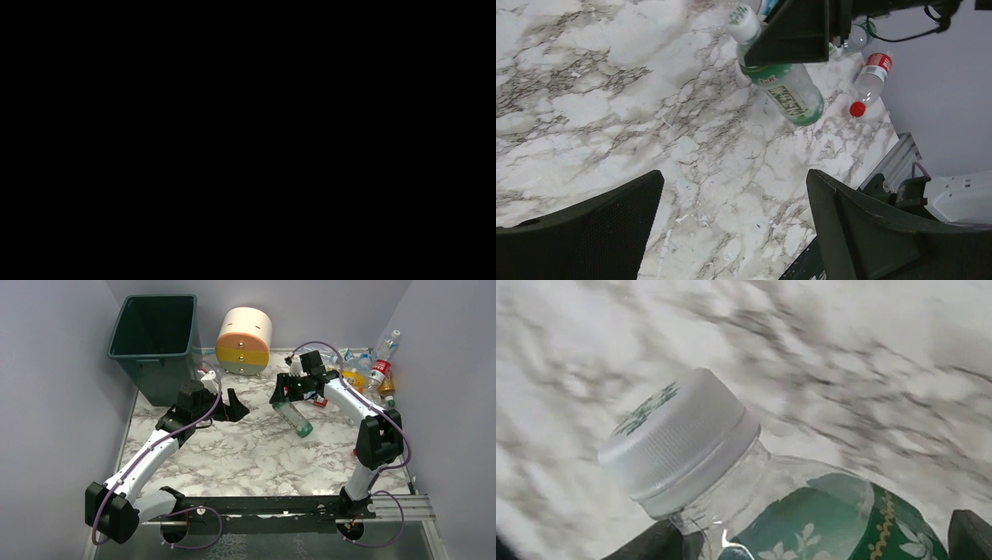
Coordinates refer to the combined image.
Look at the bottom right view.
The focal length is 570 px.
Query: Estimate the distance between the camera and the white cap near (678, 440). Answer in centimetres. Return JSON.
Result: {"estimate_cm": 11.0}
Query: Say the depth of the surface at (801, 378). Answer in centimetres. Return JSON.
Result: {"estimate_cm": 30.3}
Query: Please tell me the depth of the surface at (644, 317) as seen from the camera. Answer in centimetres. Return JSON.
Result: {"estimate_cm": 37.5}
Query: depth from camera for the surface at (830, 343)
Answer in centimetres. Return JSON.
Result: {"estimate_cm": 28.7}
Query: Which object, the surface at (596, 510) or the surface at (709, 519), has more distance to the camera? Return JSON.
Result: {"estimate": "surface at (596, 510)"}
Query: Which has more distance from the camera: the surface at (860, 557) or the surface at (961, 434)? Return JSON.
Result: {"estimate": "surface at (961, 434)"}
